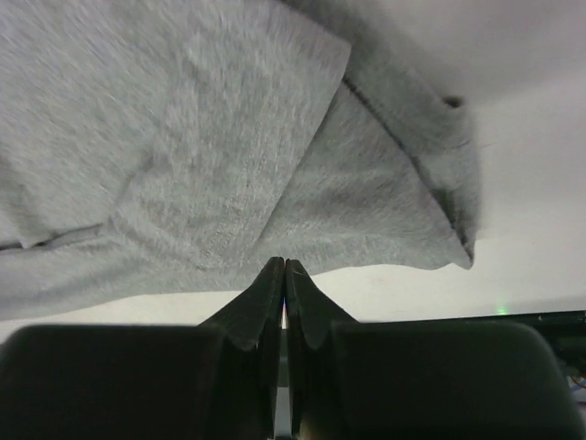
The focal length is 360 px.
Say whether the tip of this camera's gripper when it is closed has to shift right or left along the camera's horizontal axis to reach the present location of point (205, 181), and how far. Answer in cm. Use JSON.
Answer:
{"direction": "left", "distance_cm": 3.7}

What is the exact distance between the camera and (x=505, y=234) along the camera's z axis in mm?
188

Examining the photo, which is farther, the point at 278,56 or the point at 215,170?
the point at 215,170

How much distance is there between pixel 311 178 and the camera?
0.572 ft

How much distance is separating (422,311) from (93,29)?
253 mm

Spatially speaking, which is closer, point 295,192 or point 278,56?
point 278,56

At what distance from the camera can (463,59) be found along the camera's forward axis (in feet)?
0.419

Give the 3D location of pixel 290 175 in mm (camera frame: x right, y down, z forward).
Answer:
(0, -19, 161)

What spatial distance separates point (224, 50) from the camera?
135 mm

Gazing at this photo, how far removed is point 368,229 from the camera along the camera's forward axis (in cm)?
18.1

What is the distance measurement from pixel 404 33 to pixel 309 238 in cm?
11.2

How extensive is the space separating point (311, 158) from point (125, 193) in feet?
0.362

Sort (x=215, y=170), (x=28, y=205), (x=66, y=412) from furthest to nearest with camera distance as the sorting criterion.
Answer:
1. (x=28, y=205)
2. (x=215, y=170)
3. (x=66, y=412)

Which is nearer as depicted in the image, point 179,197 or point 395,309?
point 179,197

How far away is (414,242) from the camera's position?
0.176 metres

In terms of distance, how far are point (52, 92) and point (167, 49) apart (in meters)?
0.070

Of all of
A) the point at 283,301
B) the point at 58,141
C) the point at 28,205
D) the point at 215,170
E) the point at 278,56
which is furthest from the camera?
the point at 28,205

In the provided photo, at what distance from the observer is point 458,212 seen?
0.165 m

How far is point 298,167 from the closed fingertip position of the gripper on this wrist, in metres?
0.047

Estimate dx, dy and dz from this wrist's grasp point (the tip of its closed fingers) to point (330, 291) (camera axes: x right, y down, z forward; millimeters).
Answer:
(31, 33, 109)

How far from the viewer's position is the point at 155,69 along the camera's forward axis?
152mm

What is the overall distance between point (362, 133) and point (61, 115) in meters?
0.149

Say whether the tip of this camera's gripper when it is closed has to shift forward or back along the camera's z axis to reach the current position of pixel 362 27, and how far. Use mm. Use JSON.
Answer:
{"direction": "back", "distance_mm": 24}

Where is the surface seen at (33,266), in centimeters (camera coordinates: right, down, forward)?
(-22.8, 4.2, 31.5)

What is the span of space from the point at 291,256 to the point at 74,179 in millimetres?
139

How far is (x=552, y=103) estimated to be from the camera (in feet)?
0.439

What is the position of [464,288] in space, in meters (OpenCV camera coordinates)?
(0.111, 0.044, 0.229)
